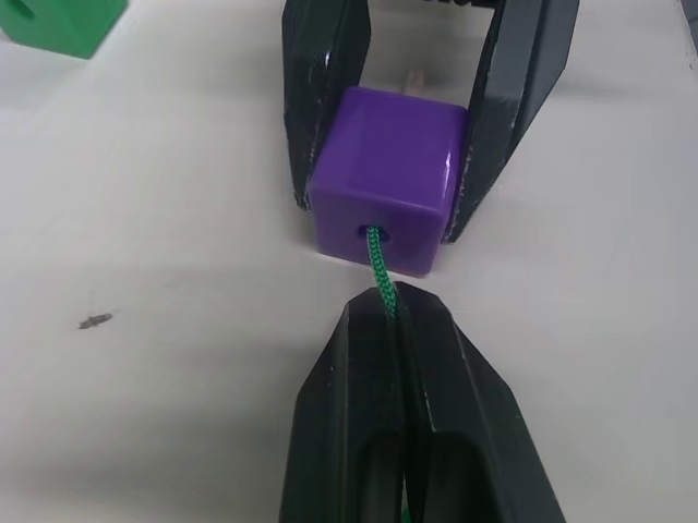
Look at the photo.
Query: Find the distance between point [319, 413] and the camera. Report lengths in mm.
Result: Its depth is about 62 mm.
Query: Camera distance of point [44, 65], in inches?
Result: It's 5.7 in away.
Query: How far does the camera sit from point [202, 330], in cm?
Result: Looks like 10.4 cm.
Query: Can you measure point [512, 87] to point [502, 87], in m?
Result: They're about 0.002 m apart.
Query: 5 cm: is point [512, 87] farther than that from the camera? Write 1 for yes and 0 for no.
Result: 1
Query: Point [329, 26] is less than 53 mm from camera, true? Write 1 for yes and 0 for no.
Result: 0
